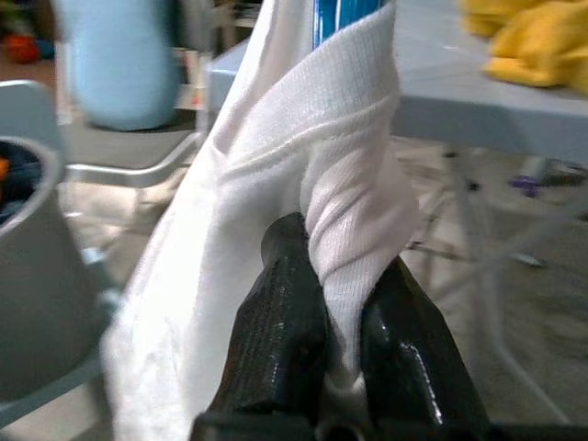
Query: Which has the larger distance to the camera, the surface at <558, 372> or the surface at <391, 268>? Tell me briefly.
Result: I'd go with the surface at <558, 372>.
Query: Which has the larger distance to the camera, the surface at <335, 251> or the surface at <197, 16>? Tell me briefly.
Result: I'd go with the surface at <197, 16>.
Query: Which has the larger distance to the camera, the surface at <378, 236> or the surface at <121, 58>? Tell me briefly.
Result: I'd go with the surface at <121, 58>.
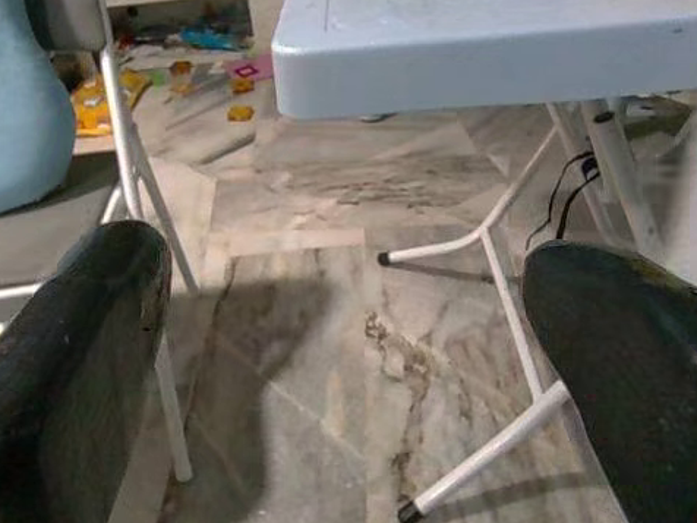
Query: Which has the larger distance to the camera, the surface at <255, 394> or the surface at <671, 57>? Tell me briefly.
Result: I'd go with the surface at <255, 394>.
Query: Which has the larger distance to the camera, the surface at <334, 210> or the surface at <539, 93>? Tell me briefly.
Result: I'd go with the surface at <334, 210>.
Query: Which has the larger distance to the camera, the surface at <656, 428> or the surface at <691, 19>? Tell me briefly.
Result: I'd go with the surface at <691, 19>.
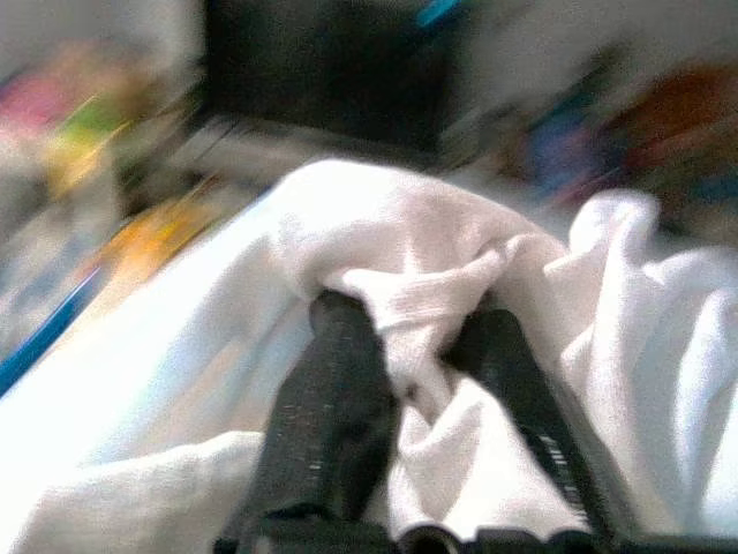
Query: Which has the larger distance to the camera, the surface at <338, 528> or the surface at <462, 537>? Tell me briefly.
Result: I'd go with the surface at <338, 528>.
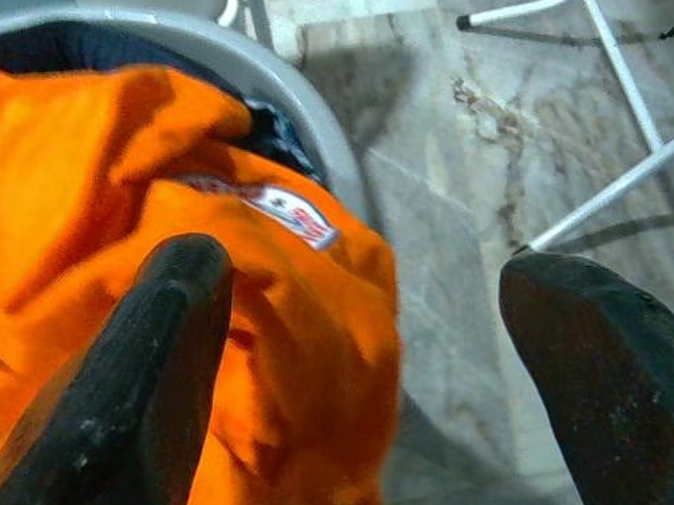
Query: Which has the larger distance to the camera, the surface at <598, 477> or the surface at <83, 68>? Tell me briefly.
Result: I'd go with the surface at <83, 68>.
